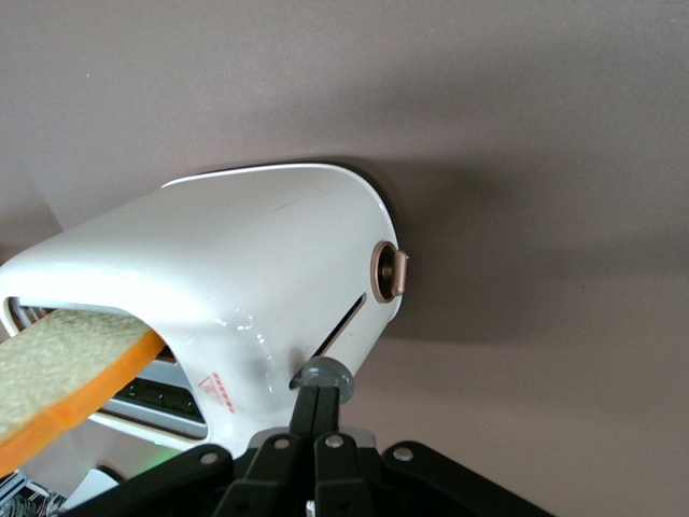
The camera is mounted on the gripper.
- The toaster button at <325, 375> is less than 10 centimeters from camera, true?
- No
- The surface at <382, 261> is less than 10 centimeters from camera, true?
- No
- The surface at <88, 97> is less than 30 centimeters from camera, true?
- No
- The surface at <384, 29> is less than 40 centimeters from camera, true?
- Yes
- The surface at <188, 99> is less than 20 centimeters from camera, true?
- No
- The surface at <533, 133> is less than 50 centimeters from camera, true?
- Yes
